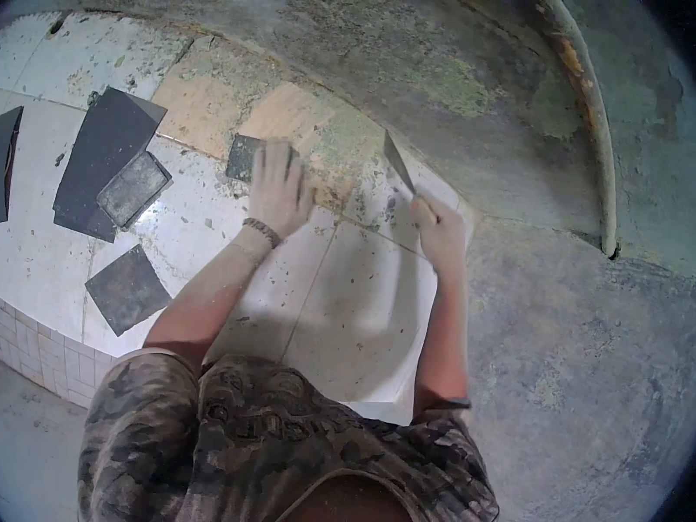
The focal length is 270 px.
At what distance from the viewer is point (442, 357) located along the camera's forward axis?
13.30 inches

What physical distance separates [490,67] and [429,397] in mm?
441

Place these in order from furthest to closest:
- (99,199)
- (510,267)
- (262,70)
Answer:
(510,267) > (262,70) > (99,199)

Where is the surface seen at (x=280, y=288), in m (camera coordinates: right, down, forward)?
(-0.121, 0.050, 0.469)

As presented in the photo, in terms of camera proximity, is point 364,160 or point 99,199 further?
point 364,160

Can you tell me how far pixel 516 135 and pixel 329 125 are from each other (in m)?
0.32

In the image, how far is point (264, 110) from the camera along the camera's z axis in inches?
15.03

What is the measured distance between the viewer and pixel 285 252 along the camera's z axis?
461 millimetres

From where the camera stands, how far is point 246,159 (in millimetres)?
384

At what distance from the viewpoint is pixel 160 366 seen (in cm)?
19.5

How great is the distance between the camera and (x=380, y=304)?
59.0 cm

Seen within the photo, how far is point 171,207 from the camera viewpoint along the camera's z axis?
0.35 metres

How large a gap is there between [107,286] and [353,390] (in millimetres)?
586

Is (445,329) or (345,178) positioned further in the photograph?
(345,178)

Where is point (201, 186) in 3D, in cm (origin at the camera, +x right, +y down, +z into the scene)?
(-23.0, -12.0, 36.6)

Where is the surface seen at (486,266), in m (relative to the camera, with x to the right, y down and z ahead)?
(0.367, 0.014, 0.643)

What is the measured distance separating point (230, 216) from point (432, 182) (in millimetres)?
446

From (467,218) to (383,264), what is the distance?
0.31 m

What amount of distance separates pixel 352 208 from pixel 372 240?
8.3 cm

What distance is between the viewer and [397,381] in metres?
0.70

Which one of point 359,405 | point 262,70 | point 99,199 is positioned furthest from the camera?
point 359,405

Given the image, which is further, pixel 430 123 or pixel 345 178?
pixel 345 178

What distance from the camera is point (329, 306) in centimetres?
52.3
